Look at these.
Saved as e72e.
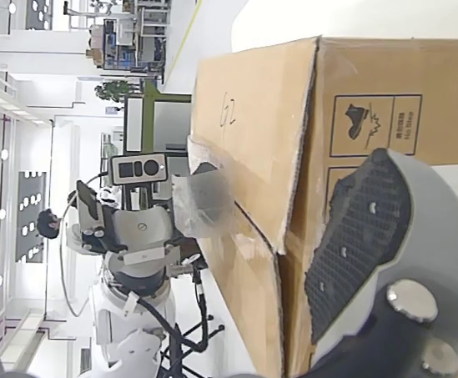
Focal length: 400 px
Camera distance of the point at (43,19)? around 6.24 metres
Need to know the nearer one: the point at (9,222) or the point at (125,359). the point at (125,359)
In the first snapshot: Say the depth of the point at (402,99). around 0.24 metres
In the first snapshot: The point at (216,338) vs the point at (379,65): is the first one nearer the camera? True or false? false
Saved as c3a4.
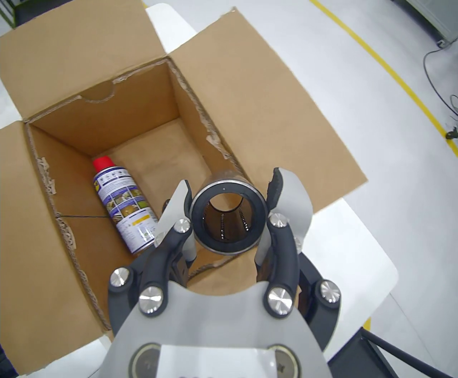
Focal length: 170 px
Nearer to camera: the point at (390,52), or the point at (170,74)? the point at (170,74)
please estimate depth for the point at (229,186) around 0.11 metres
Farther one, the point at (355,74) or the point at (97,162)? the point at (355,74)
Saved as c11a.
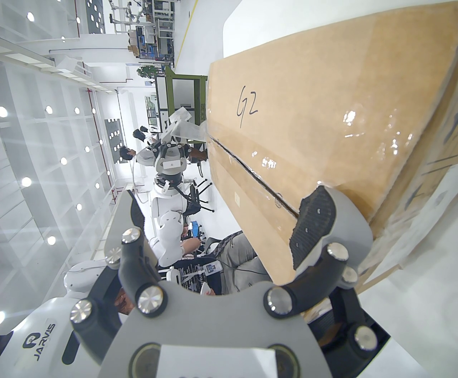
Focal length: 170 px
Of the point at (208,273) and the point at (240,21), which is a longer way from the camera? the point at (208,273)
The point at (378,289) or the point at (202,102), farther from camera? the point at (202,102)
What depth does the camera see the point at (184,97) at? around 1.88 metres
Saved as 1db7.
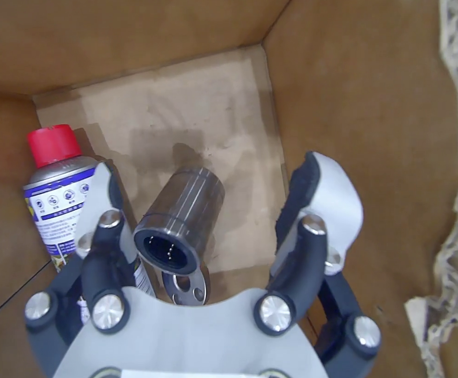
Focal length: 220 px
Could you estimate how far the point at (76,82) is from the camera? around 0.16 metres
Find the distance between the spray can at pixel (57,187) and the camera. around 0.14 metres
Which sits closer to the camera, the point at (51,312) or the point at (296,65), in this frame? the point at (51,312)
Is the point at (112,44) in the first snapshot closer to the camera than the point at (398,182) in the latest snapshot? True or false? false
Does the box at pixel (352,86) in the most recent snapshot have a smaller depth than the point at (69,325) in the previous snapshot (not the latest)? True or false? true
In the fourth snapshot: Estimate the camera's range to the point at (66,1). around 0.07 metres
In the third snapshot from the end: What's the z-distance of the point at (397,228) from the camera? around 1.06 metres
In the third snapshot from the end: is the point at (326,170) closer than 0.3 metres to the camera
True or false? true
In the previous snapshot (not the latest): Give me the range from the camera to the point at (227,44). around 0.60 metres
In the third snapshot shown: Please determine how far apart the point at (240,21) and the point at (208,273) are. around 1.13 metres
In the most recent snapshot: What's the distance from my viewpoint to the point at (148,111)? around 0.18 metres
